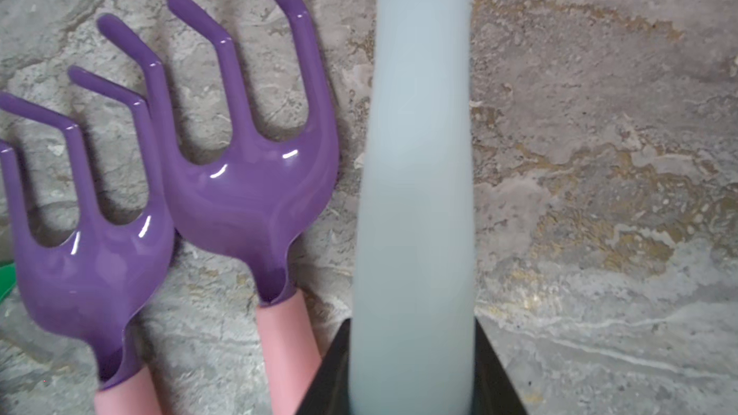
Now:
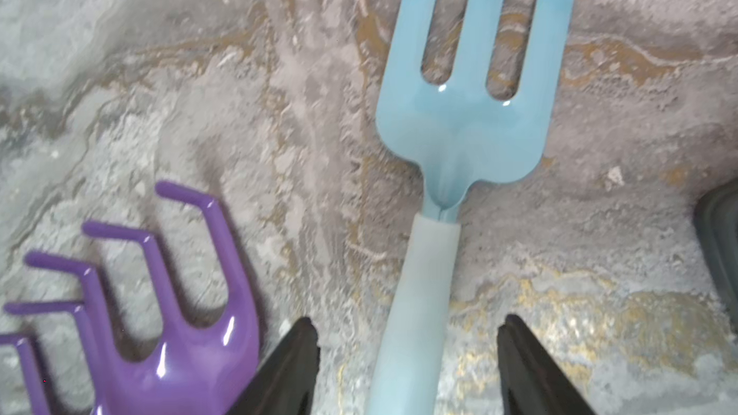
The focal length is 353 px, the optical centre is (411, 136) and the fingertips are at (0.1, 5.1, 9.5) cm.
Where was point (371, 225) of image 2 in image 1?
[472, 70]
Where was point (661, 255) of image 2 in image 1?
out of view
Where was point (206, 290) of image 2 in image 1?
[280, 109]
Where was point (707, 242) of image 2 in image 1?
out of view
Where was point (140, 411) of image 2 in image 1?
[199, 210]
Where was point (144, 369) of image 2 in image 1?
[205, 170]
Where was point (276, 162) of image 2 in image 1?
out of view
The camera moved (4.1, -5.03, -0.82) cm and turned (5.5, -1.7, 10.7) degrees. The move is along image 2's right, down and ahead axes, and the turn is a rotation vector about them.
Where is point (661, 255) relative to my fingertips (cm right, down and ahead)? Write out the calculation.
Match in image 1: out of view, so can't triangulate
Estimated depth ≈ 13.4 cm
Right of the camera ≈ 9.6 cm
Down from the camera ≈ 4.2 cm
From the fingertips = (right, down, depth) - fingertips = (9.6, 4.2, 13.4) - (0.1, 5.1, 9.5) = (9.5, -0.9, 3.9) cm
Is that point where the fingertips would close? no
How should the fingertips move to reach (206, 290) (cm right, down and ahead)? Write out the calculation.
Match in image 1: (280, 109)
Lens distortion: small, but non-square pixels can throw off triangulation
Estimated depth ≈ 15.6 cm
Right of the camera ≈ -9.0 cm
Down from the camera ≈ 6.4 cm
From the fingertips = (right, down, depth) - fingertips = (-9.0, 6.4, 15.6) - (0.1, 5.1, 9.5) = (-9.1, 1.3, 6.1) cm
Is that point where the fingertips would close? no
